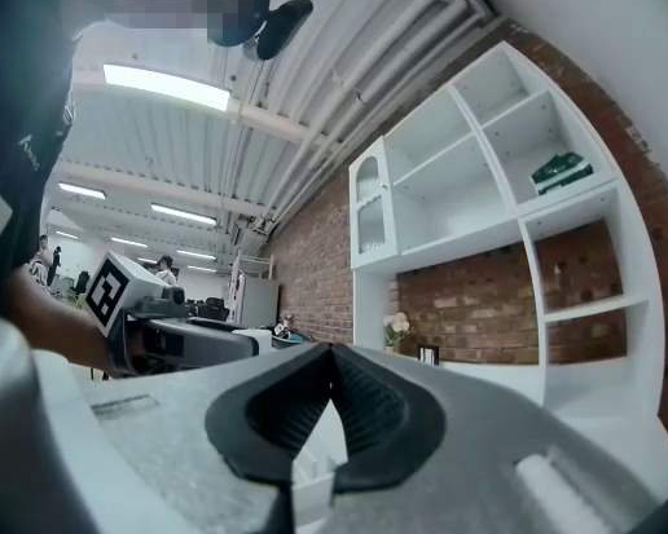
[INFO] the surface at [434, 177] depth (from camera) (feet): 2.4
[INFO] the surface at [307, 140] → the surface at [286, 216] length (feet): 5.7
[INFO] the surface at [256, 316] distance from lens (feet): 8.9
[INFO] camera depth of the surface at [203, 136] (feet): 6.1
